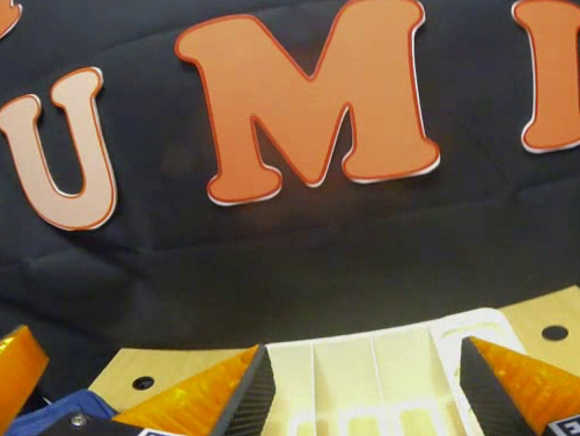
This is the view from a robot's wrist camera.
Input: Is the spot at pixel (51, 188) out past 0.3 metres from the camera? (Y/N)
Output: Y
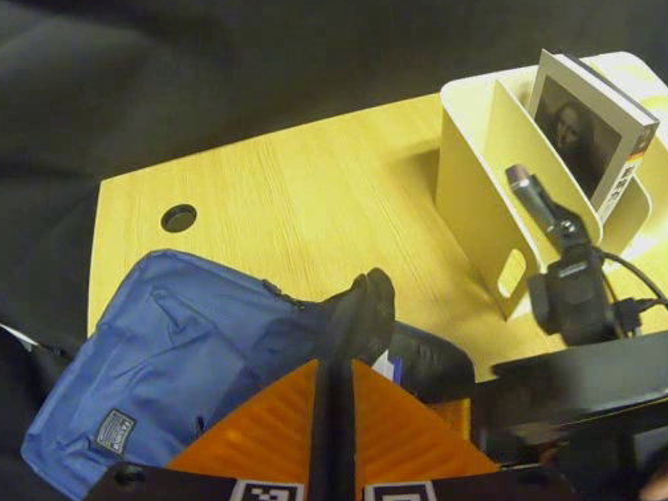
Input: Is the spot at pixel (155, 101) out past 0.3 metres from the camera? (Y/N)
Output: Y
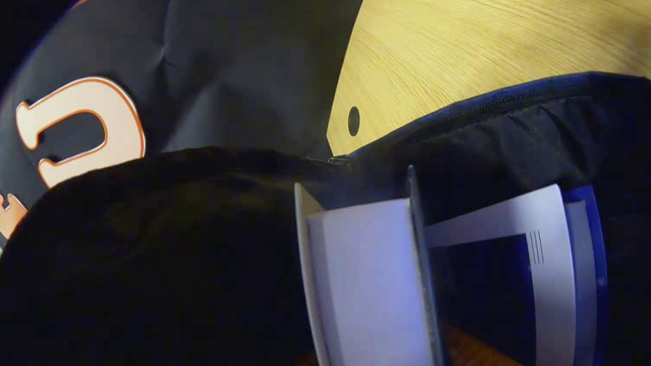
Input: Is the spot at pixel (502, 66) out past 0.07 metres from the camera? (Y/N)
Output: Y
